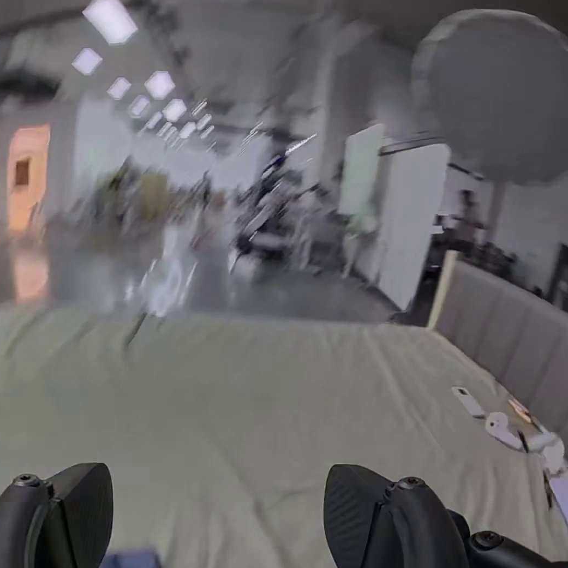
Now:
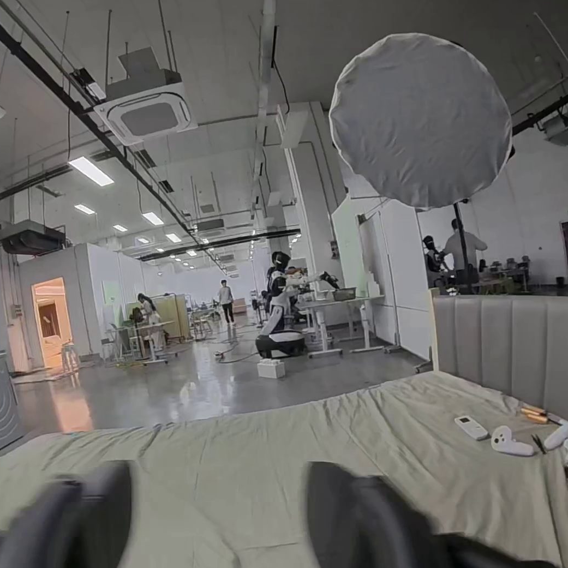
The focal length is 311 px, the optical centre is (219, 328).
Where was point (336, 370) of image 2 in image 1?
[309, 289]
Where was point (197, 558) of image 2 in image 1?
[208, 496]
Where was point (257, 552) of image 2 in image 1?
[274, 496]
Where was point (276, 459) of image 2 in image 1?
[282, 381]
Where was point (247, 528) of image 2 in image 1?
[261, 463]
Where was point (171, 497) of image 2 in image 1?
[167, 409]
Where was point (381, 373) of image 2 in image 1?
[356, 306]
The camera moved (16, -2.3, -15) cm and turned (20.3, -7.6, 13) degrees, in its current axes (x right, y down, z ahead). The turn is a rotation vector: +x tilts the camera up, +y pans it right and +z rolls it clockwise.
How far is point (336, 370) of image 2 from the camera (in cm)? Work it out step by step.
Same point in image 1: (309, 289)
Lens distortion: too large to triangulate
Depth by eye ≈ 330.1 cm
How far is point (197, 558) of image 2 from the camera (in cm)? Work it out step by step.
Same point in image 1: (208, 496)
Lens distortion: too large to triangulate
Depth by eye ≈ 49.3 cm
